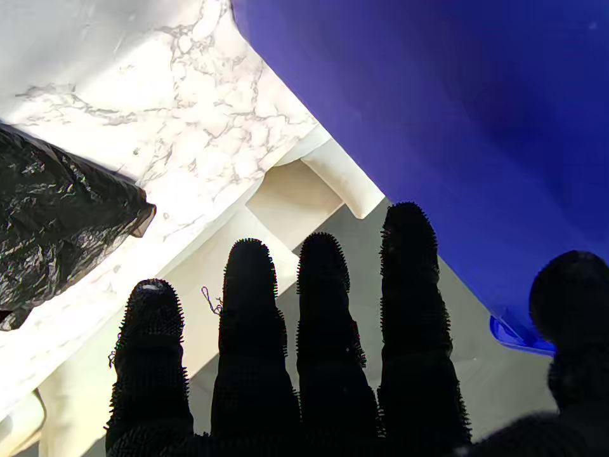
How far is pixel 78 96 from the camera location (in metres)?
0.173

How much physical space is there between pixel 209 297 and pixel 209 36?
40.8 cm

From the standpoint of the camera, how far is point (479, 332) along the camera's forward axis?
542 millimetres

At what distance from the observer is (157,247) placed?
0.380 meters

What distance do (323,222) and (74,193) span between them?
0.405m

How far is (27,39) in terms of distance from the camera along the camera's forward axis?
13.8 cm

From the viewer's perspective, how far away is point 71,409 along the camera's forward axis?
0.488 meters

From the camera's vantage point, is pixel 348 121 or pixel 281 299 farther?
pixel 281 299

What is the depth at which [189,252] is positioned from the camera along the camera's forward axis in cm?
55.4

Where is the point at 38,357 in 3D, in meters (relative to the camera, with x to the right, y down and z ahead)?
(-0.263, 0.128, 0.362)

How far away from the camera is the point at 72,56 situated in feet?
0.510

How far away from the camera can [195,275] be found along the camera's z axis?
0.548m

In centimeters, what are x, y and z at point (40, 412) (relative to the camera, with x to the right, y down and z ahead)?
(-34.8, 24.4, 47.8)

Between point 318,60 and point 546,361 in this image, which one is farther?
point 546,361

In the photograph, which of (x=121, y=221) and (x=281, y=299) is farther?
(x=281, y=299)

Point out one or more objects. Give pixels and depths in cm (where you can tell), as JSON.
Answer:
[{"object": "crumpled black bag", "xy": [16, 215], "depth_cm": 18.3}, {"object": "bin", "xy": [504, 127]}, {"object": "table", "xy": [188, 94], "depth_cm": 23.1}]

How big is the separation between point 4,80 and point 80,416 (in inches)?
19.63

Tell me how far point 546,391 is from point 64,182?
2.203 ft
